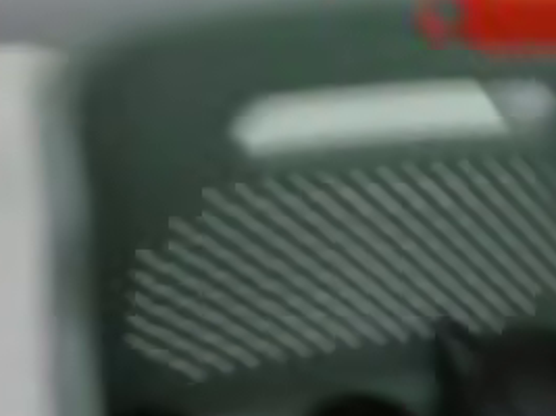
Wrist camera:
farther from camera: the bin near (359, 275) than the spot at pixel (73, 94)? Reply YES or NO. YES
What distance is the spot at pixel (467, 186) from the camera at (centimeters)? 43.7cm, roughly.
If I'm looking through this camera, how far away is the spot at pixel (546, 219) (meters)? About 0.457m.
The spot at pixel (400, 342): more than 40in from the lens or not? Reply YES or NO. NO
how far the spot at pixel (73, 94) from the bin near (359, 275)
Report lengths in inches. I get 6.4in.
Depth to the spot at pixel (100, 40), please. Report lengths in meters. The camera is 0.340m from the spot at pixel (100, 40).
